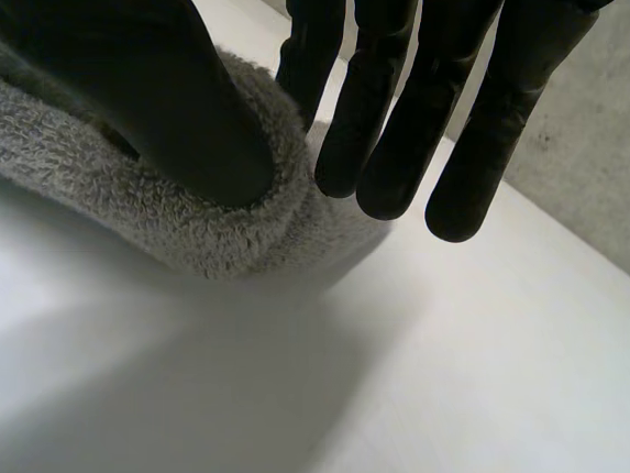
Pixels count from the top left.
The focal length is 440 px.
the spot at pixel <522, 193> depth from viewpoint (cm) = 60.3
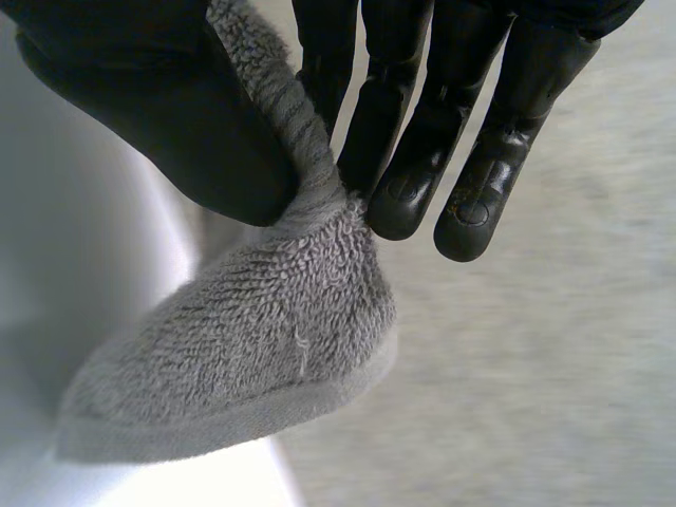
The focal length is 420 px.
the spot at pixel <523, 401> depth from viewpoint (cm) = 56.8
